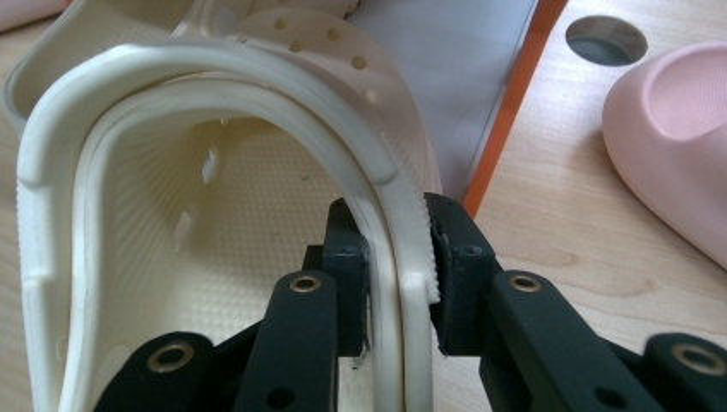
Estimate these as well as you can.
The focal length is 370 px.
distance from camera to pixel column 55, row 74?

17.8 centimetres.

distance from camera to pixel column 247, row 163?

19.5 centimetres.

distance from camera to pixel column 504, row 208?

19.3 centimetres.

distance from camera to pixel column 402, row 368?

7.7 centimetres.

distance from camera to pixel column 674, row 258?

17.5 centimetres.

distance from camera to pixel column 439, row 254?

8.0 centimetres.

